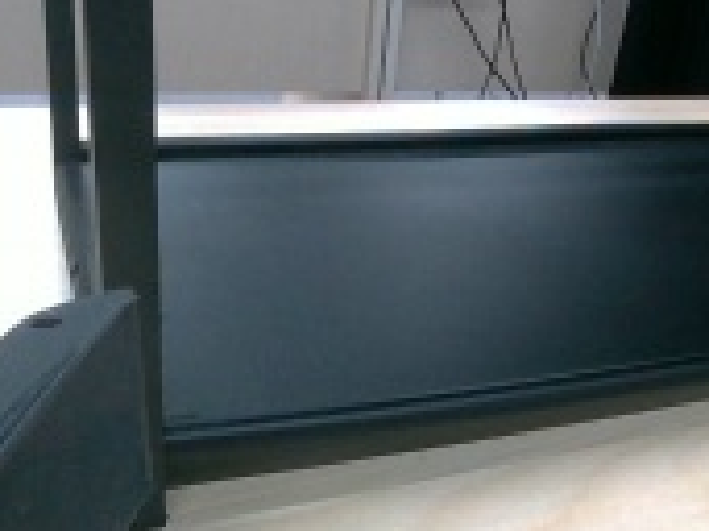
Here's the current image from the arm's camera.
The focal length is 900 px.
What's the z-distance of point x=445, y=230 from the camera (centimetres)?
31.4 cm
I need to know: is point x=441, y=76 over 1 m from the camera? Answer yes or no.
yes
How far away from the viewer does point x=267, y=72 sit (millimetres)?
1541 mm
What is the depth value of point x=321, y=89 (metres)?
1.587 m
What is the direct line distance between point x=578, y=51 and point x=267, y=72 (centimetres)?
60.5 cm
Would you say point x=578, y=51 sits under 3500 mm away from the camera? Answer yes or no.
yes
